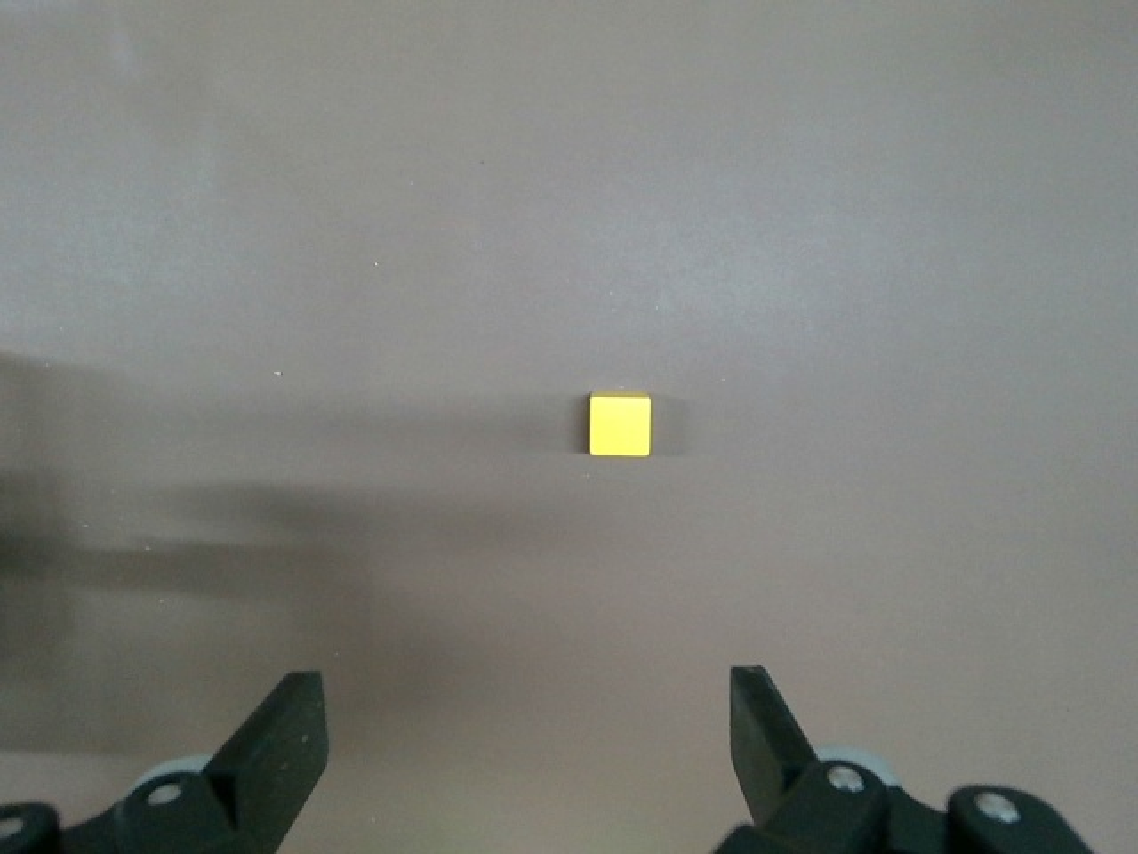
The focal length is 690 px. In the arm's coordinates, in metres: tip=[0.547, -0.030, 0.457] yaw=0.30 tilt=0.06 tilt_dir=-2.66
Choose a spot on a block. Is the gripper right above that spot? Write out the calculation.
Block: pixel (617, 413)
Where the gripper would land: (586, 437)
Gap right in the image ≈ 0.026 m
Gap up in the image ≈ 0.020 m
Image right, in the arm's axes = (cos(yaw), sin(yaw)) = (cos(0.30), sin(0.30)) = (0.955, 0.296)
Image up, in the arm's axes = (-sin(yaw), cos(yaw)) = (-0.296, 0.955)
Move = gap right · image right + gap up · image up = 0.026 · (0.955, 0.296) + 0.020 · (-0.296, 0.955) = (0.019, 0.027) m
New position = tip + move = (0.547, -0.030) + (0.019, 0.027) = (0.566, -0.003) m
Length of the move = √(0.019² + 0.027²) = 0.033 m
Lined up (within 0.02 m)? 0.033 ≥ 0.02, so no
